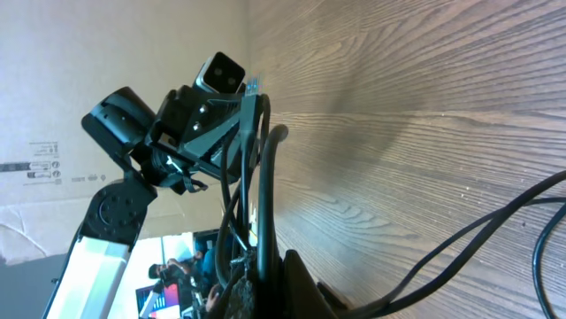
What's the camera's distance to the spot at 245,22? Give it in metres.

0.895

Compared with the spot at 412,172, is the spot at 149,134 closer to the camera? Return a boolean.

true

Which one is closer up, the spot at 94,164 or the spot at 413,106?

spot at 413,106

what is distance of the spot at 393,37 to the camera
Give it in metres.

0.394

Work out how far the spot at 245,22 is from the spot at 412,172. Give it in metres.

0.735

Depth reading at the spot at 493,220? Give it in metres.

0.292

